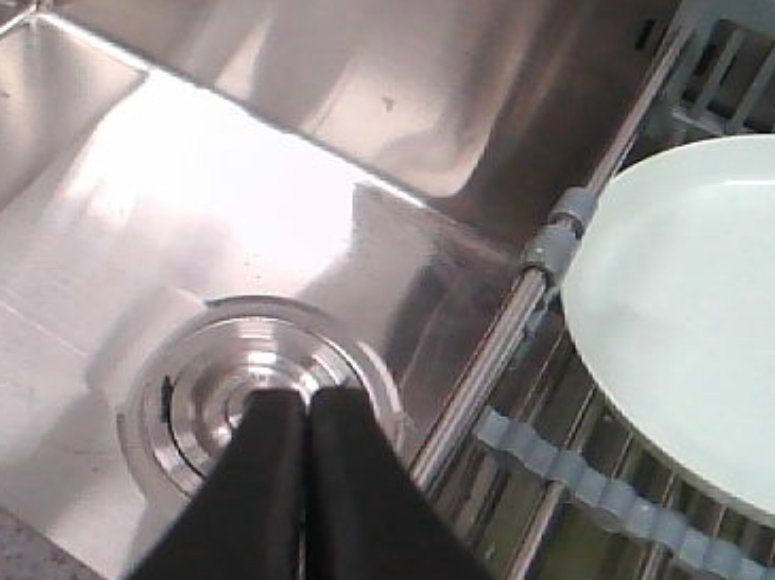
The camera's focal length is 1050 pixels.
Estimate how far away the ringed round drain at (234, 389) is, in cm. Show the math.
Actual span ~ 11.9 cm
Edges: (141, 413), (374, 355)
Span in pixels = sqrt((374 - 141)**2 + (413 - 355)**2) = 240 px
Depth = focal length * actual span / span in pixels = 1050 * 11.9 / 240 = 52.1 cm
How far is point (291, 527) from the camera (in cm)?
8.6
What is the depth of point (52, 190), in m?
0.580
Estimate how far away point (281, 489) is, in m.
0.092
